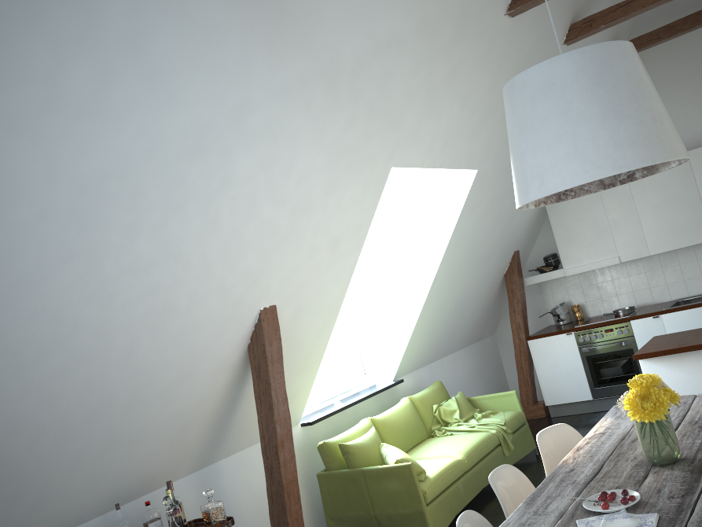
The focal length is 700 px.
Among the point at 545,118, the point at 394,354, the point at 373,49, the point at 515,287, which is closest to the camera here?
the point at 545,118

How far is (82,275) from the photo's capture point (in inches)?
121

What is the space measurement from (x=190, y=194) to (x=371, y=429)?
2781 millimetres

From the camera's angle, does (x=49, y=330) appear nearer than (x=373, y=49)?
Yes

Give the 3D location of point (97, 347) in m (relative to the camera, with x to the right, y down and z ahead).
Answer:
(-1.22, 0.40, 3.34)

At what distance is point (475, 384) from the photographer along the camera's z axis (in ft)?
26.1

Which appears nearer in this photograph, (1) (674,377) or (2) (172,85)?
(2) (172,85)

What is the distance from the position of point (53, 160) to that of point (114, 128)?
286mm

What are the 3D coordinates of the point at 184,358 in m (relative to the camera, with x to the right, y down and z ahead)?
(-0.94, 0.53, 3.92)

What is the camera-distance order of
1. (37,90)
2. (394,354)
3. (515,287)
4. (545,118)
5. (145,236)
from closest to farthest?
(37,90), (545,118), (145,236), (394,354), (515,287)

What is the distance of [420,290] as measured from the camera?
639 cm

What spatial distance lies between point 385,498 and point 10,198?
3.30 meters

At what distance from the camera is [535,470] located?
591 cm

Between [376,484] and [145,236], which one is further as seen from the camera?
[376,484]

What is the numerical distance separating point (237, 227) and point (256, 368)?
3.40 feet

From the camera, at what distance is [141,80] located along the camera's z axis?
284 centimetres

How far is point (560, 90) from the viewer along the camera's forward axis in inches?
104

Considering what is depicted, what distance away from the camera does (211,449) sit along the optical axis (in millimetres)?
4611

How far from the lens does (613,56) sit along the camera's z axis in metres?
2.64

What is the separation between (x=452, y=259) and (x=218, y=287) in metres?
3.06

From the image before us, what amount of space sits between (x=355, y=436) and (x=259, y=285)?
1824mm

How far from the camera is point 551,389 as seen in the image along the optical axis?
24.8 ft

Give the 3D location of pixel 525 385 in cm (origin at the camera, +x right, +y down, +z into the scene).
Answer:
(197, 138, 787)
